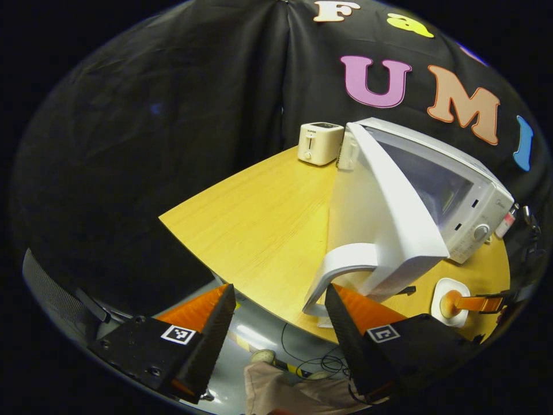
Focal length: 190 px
Q1. How much greater is the camera distance to the point at <297, 342> than to the cream toaster located at <319, 143>? I need it in meters. Number only.
A1. 0.135

Q2. What distance separates the point at <371, 325> from the camera? I need it in meters. Number only.
A2. 0.072

Q3. Which is nearer to the camera, would you say: the point at <388, 151> or the point at <215, 316>?
A3. point at <215, 316>

Q4. Depth comparison between the point at <237, 237> and the point at <276, 77>: which is farther?
A4. point at <276, 77>

Q5. Please give distance of the point at <215, 316> from the cream toaster located at <319, 143>. I need it in meters. Number only.
A5. 0.644

Q6. What's the distance to the point at <264, 297> from the camera position? I need it in meters. Number only.
A6. 0.270

